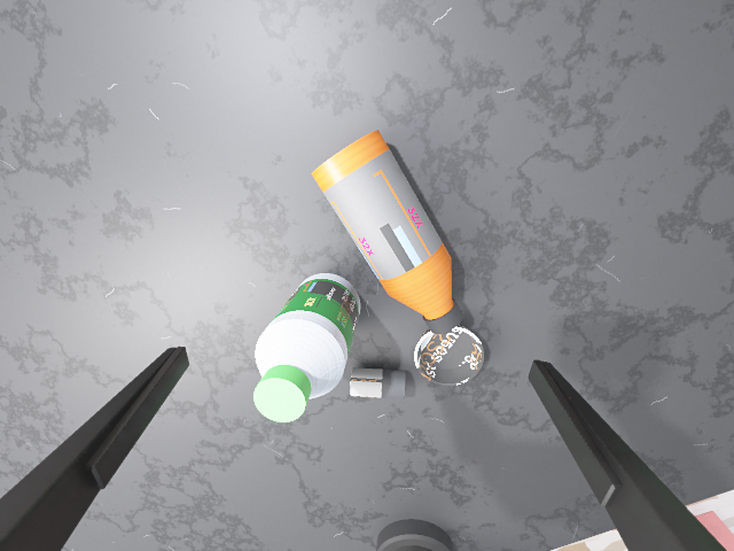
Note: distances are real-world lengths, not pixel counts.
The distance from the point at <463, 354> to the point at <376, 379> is 8 centimeters.
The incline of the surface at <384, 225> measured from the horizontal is 3°.
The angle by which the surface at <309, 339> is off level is 56°.
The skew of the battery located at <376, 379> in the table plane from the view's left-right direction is 0°.
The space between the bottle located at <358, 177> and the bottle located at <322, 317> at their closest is 3 centimeters.
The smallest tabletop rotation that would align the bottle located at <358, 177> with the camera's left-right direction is 58°.
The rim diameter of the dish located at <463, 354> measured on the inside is 6 centimeters.
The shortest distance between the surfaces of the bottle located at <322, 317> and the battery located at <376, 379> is 3 centimeters.
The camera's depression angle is 70°.
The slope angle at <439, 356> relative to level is 0°.
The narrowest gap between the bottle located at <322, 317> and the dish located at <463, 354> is 6 centimeters.
